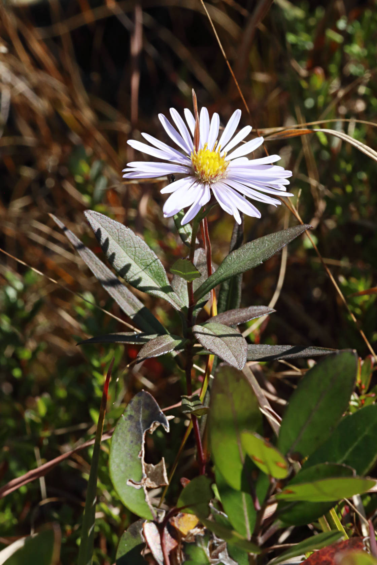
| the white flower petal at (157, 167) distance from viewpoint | 175 mm |
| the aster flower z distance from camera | 180 mm |
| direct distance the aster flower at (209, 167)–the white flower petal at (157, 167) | 13 mm |
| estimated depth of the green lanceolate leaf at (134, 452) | 163 mm |
